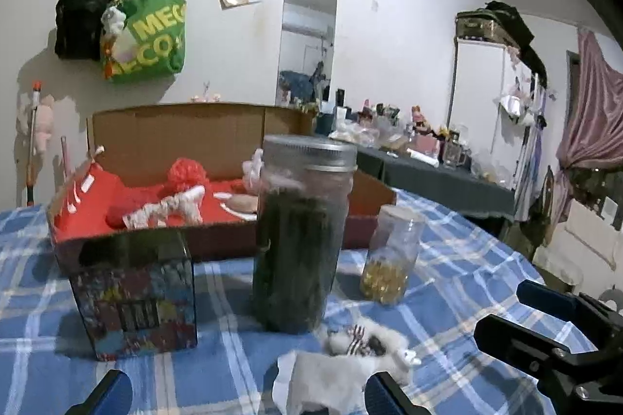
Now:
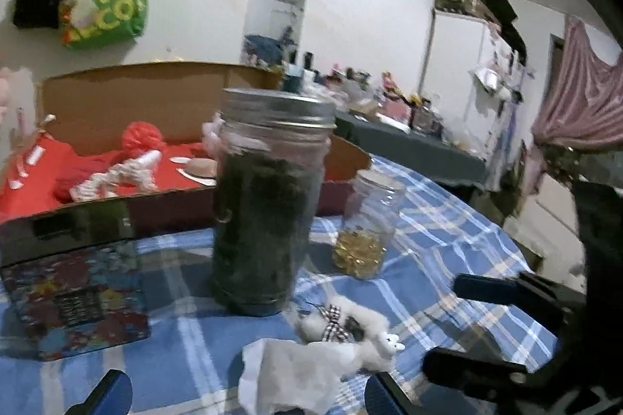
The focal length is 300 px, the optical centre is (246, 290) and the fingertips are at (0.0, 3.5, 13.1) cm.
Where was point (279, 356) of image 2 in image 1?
[308, 364]
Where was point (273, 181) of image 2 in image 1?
[305, 216]
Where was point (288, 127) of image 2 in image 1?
[318, 170]
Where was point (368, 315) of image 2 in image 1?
[389, 335]
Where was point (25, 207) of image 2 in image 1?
[81, 229]
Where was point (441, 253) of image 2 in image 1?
[462, 282]
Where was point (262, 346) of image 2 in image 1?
[294, 357]
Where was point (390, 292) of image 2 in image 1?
[412, 317]
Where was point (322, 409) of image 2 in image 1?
[344, 410]
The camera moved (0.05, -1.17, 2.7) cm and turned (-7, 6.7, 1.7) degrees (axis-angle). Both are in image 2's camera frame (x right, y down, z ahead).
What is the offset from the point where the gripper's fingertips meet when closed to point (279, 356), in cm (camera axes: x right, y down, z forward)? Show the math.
In image 1: (308, 364)
Lens distortion: small
Without the rotation = (308, 364) rotated by (7, -6.7, -1.7) degrees = (273, 324)
Parallax in y = 324 − 356 = -32 px
Pixels from centre = 324 − 290 = 34 px
Depth = (focal length × move down − pixels from centre × move ahead) ÷ parallax = (300 × (-1.17) − 34 × 2.7) ÷ (-32) = (-351 − 91.8) ÷ (-32) = -442.8 ÷ (-32) = 13.8 cm
Right of the camera = (x − centre x) × depth ÷ focal length = (279 − 246) × 13.8 ÷ 300 = 1.5 cm
Down from the camera = (y − centre y) × depth ÷ focal length = (356 − 290) × 13.8 ÷ 300 = 3.0 cm
Offset = (right, down, depth) − fingertips = (1.5, 3.0, 13.8) − (0.0, 3.5, 13.1) = (1.5, -0.5, 0.7) cm
Would closing now pinch that exact spot? maybe
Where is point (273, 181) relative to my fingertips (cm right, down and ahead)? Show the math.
In image 1: (305, 216)
Lens distortion: small
Without the rotation = (305, 216) rotated by (7, -6.7, -1.7) degrees = (268, 176)
Parallax in x = 268 − 273 = -5 px, too small to triangulate
Estimated depth ≈ 13.1 cm
Right of the camera ≈ 1.2 cm
Down from the camera ≈ -5.0 cm
Offset = (right, down, depth) − fingertips = (1.2, -5.0, 13.1) − (0.0, 3.5, 13.1) = (1.2, -8.5, 0.0) cm
Would closing now pinch that exact spot? no
